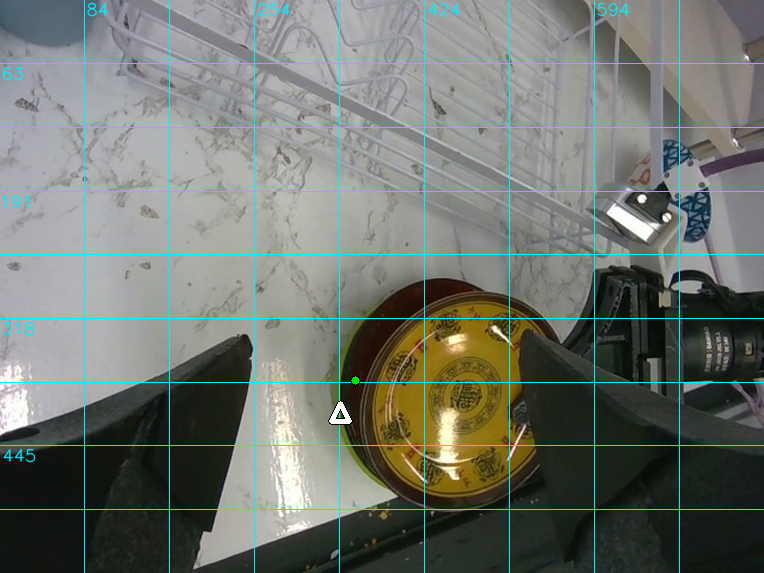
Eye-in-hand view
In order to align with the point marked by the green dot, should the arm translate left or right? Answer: left
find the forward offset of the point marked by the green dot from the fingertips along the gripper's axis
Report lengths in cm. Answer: 6.9
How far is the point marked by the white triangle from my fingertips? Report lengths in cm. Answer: 18.2
